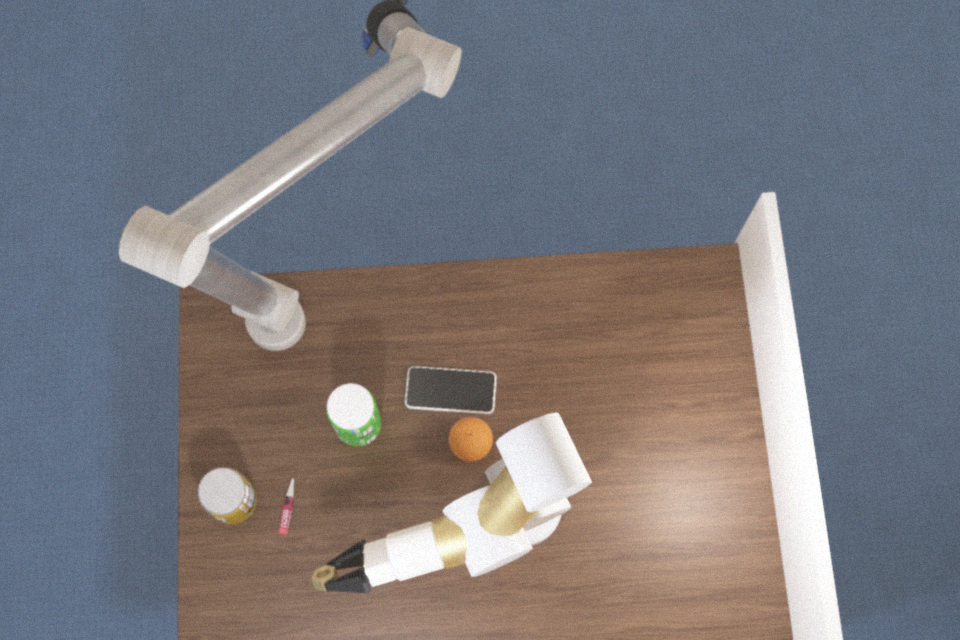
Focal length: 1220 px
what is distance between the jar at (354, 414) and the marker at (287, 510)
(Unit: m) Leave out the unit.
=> 0.2
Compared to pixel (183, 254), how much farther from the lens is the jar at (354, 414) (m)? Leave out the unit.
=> 0.4
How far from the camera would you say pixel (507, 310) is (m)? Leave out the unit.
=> 2.1
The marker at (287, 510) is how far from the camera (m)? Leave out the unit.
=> 2.0
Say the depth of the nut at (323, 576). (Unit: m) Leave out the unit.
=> 1.7
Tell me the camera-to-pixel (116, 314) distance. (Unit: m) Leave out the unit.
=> 2.9
